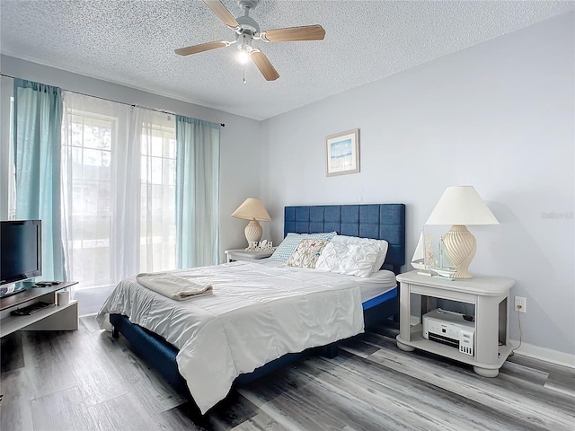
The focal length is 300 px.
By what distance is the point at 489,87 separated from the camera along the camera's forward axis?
2746mm

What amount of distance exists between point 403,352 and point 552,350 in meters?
1.13

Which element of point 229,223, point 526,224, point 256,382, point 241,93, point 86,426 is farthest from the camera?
point 229,223

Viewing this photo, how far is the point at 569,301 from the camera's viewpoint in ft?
7.68

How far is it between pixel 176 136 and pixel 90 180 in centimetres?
120

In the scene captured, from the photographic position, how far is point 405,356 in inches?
98.4

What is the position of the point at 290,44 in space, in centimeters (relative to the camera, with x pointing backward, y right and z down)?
(-281, 3, -159)

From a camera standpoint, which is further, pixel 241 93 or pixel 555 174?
pixel 241 93

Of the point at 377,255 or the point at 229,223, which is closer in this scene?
the point at 377,255

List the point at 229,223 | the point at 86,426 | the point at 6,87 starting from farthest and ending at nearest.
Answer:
the point at 229,223 > the point at 6,87 > the point at 86,426

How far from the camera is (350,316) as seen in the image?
256 centimetres

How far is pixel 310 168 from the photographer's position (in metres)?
4.38

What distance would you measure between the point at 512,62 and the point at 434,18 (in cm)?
84

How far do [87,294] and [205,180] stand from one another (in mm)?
2006

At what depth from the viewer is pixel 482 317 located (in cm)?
220

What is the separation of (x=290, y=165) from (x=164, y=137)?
5.99ft

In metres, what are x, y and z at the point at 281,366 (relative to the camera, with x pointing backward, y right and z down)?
(-2.15, -0.04, 1.08)

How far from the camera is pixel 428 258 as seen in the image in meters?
2.79

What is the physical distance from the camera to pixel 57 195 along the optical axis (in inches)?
126

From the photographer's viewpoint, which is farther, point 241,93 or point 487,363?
point 241,93

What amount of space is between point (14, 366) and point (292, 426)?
2.16 m

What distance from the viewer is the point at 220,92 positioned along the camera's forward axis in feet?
13.1

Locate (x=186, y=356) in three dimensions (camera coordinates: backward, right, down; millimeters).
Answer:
(-1683, -562, 781)
